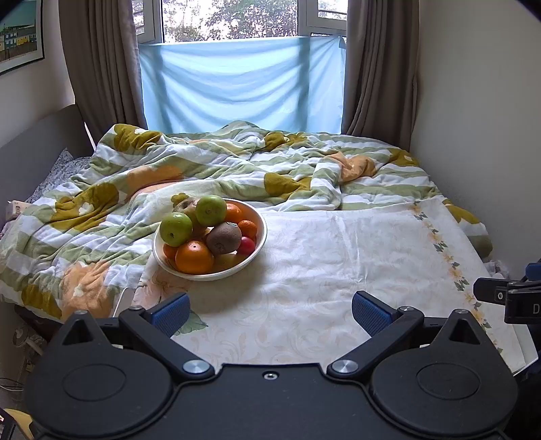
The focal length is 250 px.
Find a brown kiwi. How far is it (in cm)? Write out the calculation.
Location: (224, 237)
Endpoints: (207, 246), (240, 231)
Apparent size = √((240 − 207)² + (246 − 231)²) = 36 px
Actual size ≈ 5.4 cm
Distance from the camera = focal length × actual size / apparent size = 250 × 5.4 / 36 = 37.5 cm
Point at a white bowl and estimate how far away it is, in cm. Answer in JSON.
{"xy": [250, 214], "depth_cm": 45.5}
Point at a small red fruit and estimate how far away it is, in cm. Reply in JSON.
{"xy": [247, 246], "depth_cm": 39.3}
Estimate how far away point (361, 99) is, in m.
1.256
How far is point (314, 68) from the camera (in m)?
1.281
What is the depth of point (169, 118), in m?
1.437
